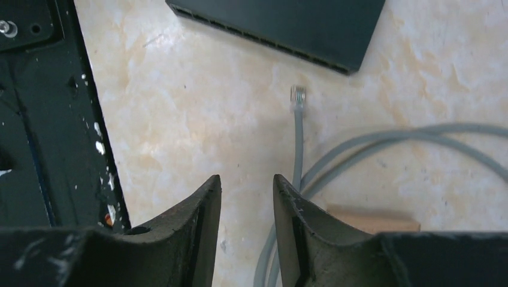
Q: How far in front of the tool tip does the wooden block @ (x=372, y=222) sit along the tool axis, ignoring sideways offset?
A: 0.9 centimetres
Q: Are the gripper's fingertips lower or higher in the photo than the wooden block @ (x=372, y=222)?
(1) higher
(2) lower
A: (1)
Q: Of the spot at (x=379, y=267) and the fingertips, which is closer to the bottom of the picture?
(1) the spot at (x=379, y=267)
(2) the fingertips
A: (1)
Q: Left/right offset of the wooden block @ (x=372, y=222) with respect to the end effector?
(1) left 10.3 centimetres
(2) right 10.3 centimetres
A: (2)
